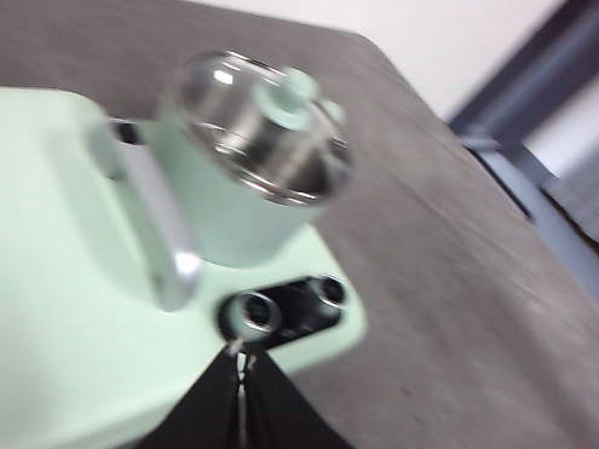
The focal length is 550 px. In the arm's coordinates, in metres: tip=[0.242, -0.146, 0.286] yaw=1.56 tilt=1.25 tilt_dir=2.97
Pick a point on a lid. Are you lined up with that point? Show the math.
Lid: at (258, 119)
Spot straight below the gripper: below the picture
Gap right in the picture: about 0.062 m
Gap up in the picture: about 0.312 m
Picture right, in the arm's axes = (cos(yaw), sin(yaw)) = (cos(1.56), sin(1.56)) = (0.011, 1.000)
Picture up, in the arm's axes = (-sin(yaw), cos(yaw)) = (-1.000, 0.011)
Move = gap right * picture right + gap up * picture up = 0.062 * (0.011, 1.000) + 0.312 * (-1.000, 0.011) = (-0.311, 0.065) m
Goal = tip + move = (0.242, -0.146) + (-0.311, 0.065) = (-0.069, -0.081) m
Distance to move = sqrt((-0.311)^2 + 0.065^2) = 0.318 m
Lined up (within 0.02 m)? 0.318 >= 0.02, so no
